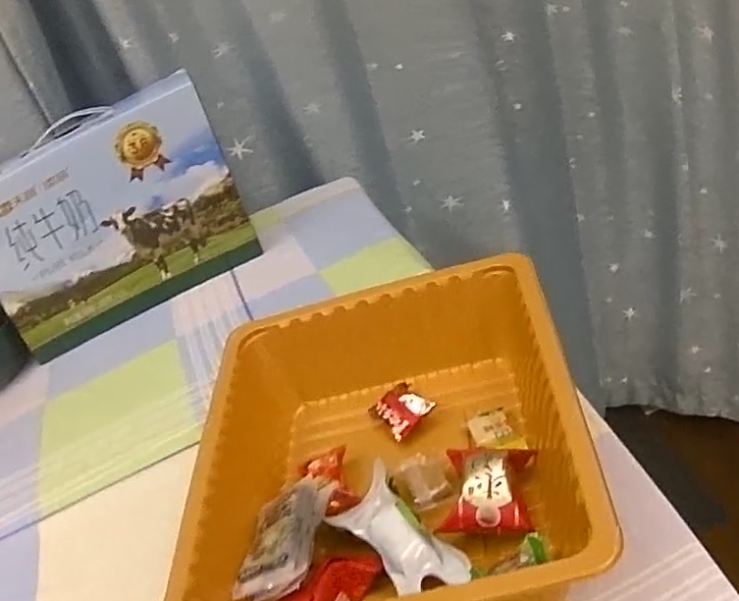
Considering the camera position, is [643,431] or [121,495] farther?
[643,431]

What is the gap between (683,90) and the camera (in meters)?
1.04

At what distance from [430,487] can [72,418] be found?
0.37 m

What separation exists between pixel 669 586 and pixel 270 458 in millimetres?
261

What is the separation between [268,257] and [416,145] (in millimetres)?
330

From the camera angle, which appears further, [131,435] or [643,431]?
[643,431]

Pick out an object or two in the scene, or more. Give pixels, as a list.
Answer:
- orange tray [567, 367]

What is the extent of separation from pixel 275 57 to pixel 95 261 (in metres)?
0.34

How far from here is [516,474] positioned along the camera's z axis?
396mm

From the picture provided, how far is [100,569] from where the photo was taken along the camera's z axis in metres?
0.45

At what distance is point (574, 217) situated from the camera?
119.8 centimetres

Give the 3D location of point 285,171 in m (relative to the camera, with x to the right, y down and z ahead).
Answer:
(-0.110, -0.171, 0.952)

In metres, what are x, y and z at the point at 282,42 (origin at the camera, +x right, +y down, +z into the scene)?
(-0.109, -0.325, 0.876)

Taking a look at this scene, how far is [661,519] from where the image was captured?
0.35 meters

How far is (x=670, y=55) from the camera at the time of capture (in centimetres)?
102.8

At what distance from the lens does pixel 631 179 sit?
3.825 ft

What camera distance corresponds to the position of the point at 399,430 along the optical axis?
0.46 meters

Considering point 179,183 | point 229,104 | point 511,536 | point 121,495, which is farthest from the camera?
point 229,104
